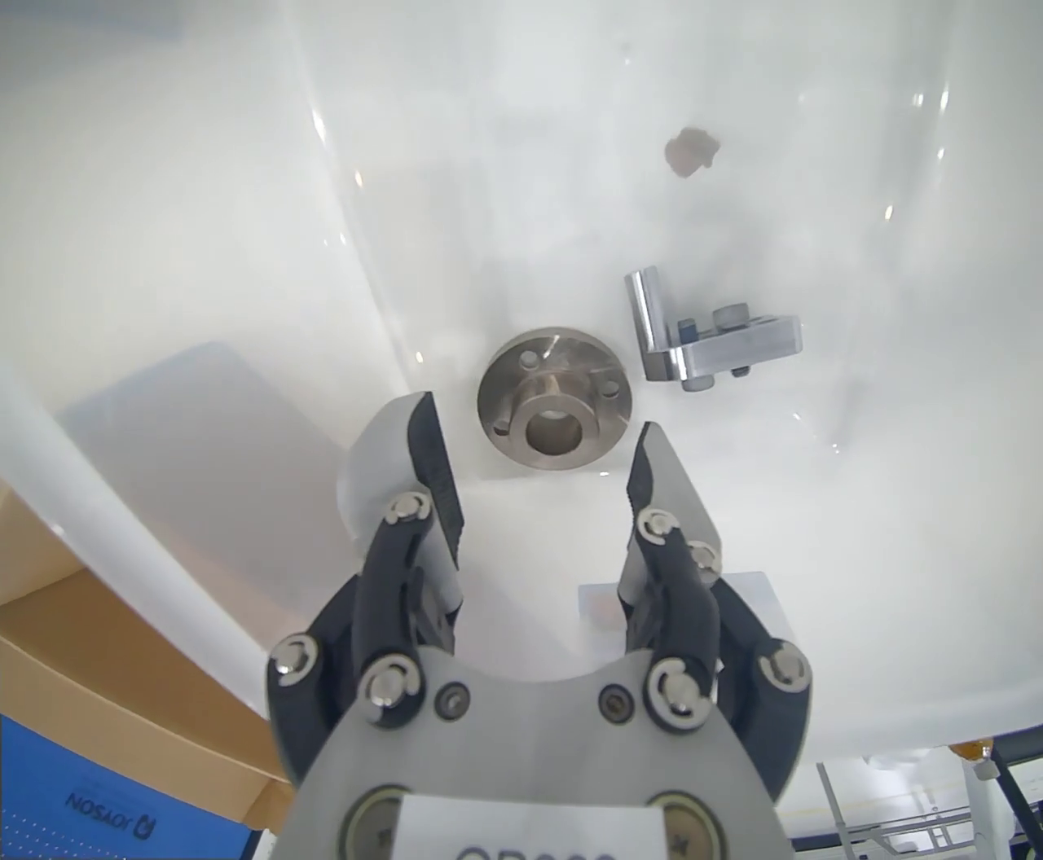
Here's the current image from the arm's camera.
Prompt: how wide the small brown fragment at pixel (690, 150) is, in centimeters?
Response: Looks like 1.2 cm.

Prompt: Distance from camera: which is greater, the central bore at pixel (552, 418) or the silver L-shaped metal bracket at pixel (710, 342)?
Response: The central bore is deeper.

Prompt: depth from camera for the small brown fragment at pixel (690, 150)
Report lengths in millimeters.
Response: It's about 99 mm away.

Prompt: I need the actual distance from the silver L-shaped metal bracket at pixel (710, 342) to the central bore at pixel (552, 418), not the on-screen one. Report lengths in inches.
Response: I get 2.1 in.

